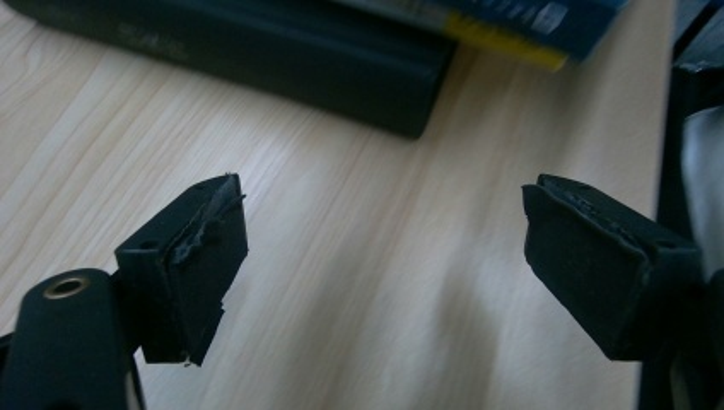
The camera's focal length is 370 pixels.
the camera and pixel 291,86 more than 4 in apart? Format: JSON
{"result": true}
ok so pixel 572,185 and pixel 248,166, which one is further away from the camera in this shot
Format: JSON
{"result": "pixel 248,166"}
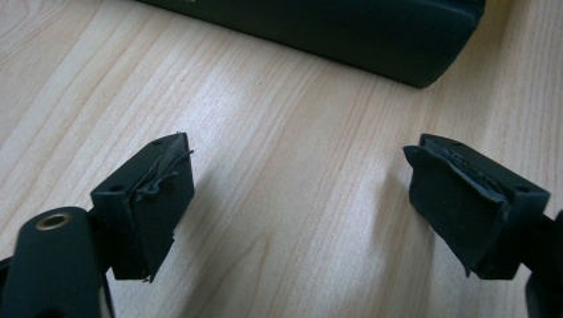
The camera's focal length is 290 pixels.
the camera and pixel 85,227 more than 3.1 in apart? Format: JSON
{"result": false}
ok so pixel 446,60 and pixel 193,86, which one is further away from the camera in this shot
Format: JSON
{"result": "pixel 193,86"}
